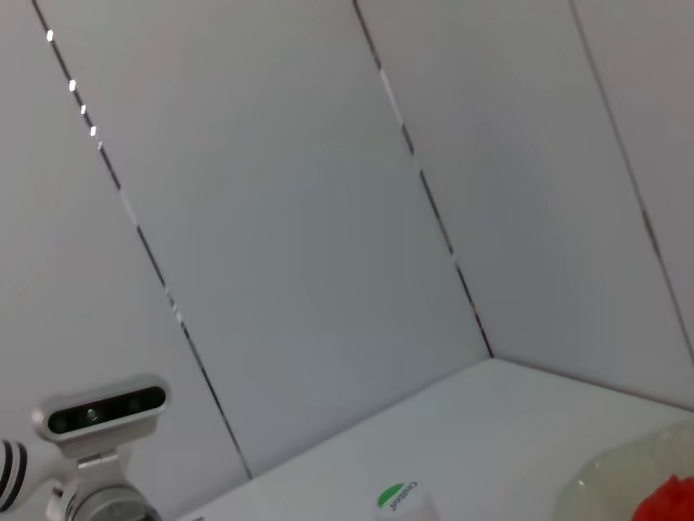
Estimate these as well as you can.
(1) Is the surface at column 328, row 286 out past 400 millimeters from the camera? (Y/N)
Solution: Y.
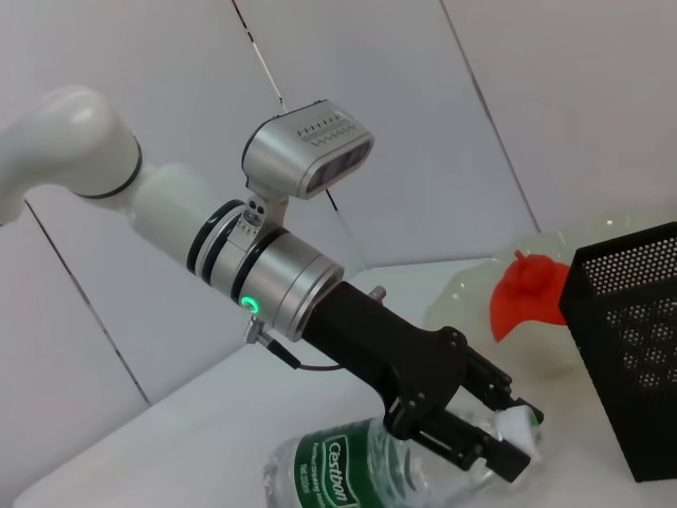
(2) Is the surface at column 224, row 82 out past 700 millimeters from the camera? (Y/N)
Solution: Y.
